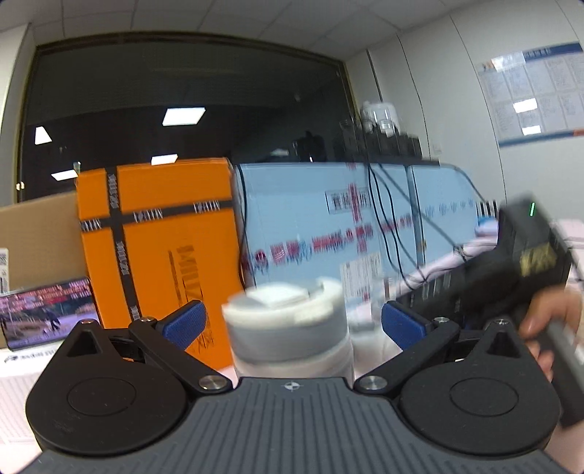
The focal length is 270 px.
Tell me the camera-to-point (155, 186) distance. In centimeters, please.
29.8 centimeters

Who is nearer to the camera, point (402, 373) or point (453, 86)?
point (402, 373)

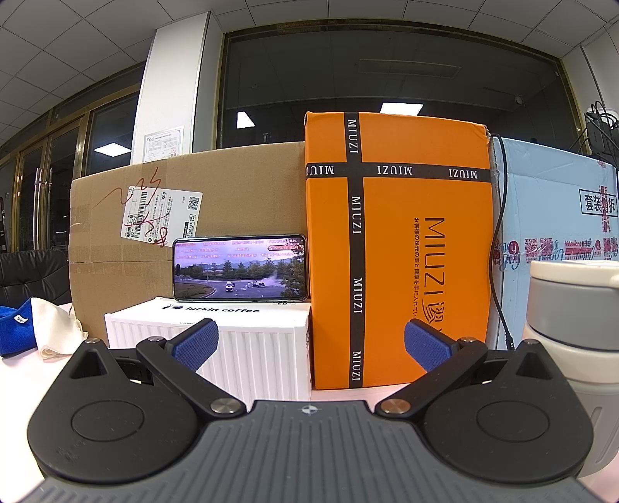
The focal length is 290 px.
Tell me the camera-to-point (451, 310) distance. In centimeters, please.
28.4 centimeters

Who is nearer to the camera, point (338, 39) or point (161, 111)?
point (161, 111)

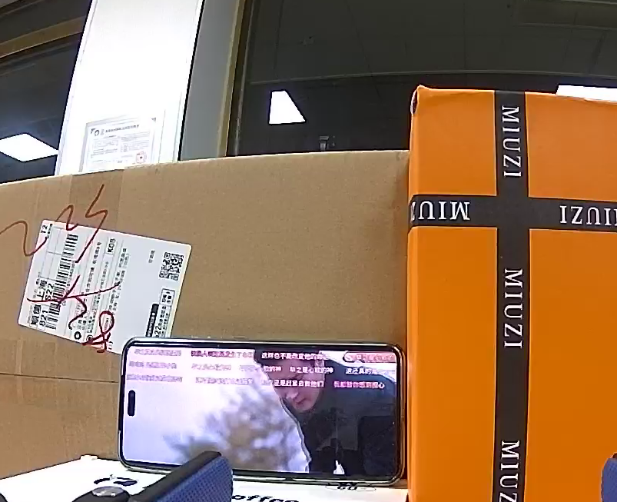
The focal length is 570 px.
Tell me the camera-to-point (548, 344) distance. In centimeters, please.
24.2 centimeters

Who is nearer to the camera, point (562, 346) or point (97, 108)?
point (562, 346)

